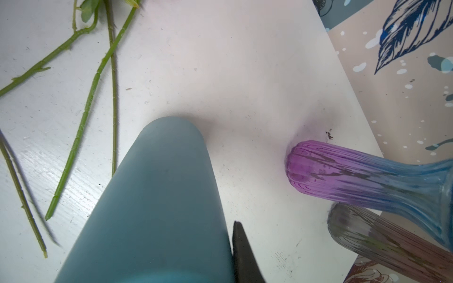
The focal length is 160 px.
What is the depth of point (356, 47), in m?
0.38
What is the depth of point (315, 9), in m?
0.36
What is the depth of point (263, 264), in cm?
33.7
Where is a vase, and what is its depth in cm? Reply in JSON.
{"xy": [362, 231], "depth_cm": 35.0}
